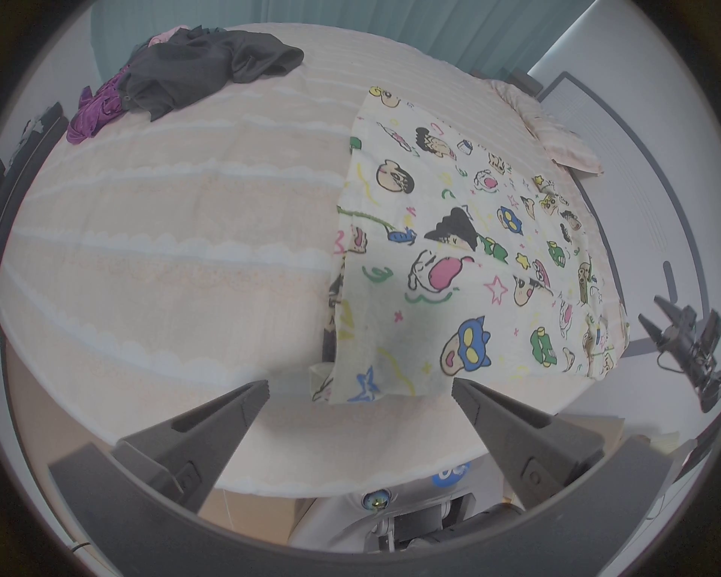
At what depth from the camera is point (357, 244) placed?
0.13 metres

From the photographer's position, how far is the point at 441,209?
16.3 cm

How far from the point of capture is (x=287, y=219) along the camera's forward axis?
13.1 cm

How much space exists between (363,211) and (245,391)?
0.447 ft

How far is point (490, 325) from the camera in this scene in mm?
140

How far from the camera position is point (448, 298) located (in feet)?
0.43

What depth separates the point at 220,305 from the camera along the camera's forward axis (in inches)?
4.09

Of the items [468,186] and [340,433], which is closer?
[340,433]

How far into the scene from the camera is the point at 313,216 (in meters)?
0.14

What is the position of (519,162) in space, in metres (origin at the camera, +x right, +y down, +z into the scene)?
(0.347, -0.274, 0.299)

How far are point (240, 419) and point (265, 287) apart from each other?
75 mm

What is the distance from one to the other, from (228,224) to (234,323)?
0.07 meters

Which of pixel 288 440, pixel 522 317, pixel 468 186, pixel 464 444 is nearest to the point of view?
pixel 288 440

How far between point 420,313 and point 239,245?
12.8cm

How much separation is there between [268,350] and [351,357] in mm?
49

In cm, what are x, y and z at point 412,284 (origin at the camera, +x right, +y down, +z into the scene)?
(3.4, -0.3, 12.4)

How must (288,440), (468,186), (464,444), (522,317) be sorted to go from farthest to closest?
1. (468,186)
2. (522,317)
3. (464,444)
4. (288,440)

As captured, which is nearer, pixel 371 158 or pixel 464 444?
pixel 464 444

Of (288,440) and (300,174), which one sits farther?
(300,174)

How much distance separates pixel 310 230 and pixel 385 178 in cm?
8.5

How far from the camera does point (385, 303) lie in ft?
0.38

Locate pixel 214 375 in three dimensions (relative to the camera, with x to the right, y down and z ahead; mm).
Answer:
(-85, 51, 92)

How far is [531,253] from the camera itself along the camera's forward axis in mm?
200
